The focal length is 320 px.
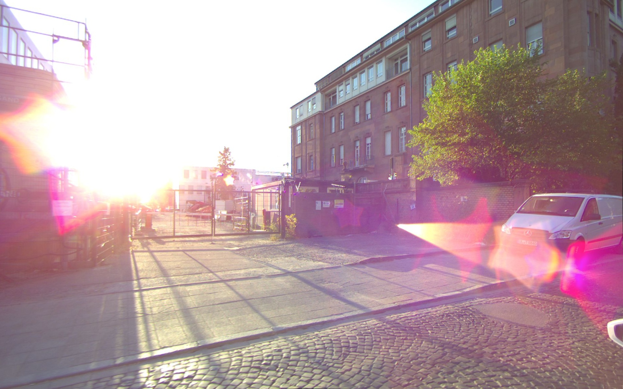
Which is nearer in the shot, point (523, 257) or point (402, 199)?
point (523, 257)

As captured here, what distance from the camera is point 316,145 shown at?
45915 millimetres

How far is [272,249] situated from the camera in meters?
11.2

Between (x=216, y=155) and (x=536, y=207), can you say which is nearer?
(x=536, y=207)

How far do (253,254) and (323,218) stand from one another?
20.3ft

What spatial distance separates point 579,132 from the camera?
37.6 feet

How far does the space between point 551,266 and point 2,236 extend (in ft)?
44.6

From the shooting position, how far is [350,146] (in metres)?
40.1

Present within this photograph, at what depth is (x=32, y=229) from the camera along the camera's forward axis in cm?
790

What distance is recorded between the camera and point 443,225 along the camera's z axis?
1346 centimetres

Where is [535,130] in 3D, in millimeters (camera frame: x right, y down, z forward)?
(8572, -2475, 12347)

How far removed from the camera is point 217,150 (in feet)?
214

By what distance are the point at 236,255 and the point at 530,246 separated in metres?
8.51

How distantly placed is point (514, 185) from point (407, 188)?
18.3 feet

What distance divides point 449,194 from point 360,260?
771cm

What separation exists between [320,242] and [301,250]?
7.16 feet

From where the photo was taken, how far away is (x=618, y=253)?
1040 cm

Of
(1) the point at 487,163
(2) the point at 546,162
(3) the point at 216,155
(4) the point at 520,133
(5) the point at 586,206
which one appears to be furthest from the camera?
(3) the point at 216,155

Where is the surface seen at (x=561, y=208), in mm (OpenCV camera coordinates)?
(7879, 367, 10184)

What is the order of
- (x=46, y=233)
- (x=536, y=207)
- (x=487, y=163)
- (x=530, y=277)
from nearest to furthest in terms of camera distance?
(x=530, y=277)
(x=46, y=233)
(x=536, y=207)
(x=487, y=163)

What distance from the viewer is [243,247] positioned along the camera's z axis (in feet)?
40.1

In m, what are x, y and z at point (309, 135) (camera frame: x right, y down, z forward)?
(-0.69, -8.99, 48.47)

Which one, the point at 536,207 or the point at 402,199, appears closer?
the point at 536,207
